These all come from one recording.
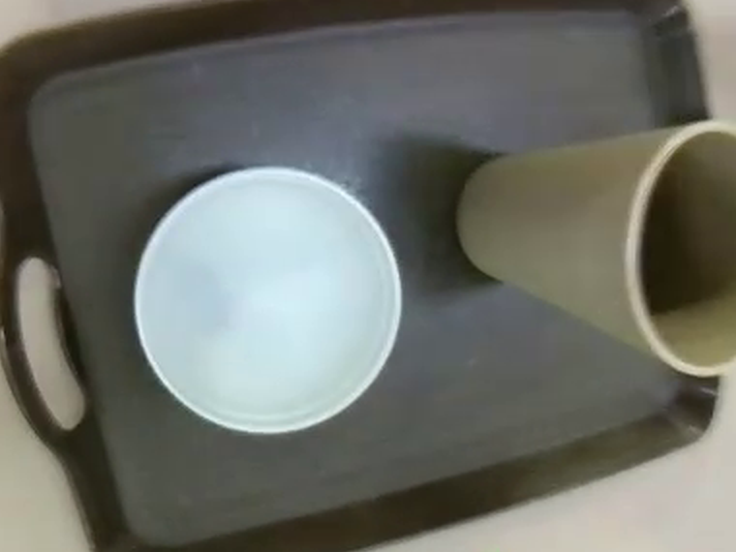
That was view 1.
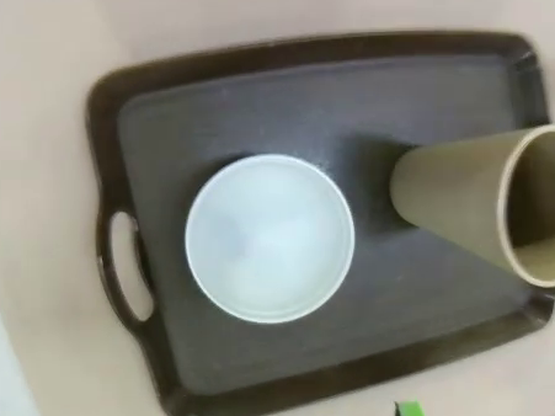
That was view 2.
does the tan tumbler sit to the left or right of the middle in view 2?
right
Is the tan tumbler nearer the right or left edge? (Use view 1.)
right
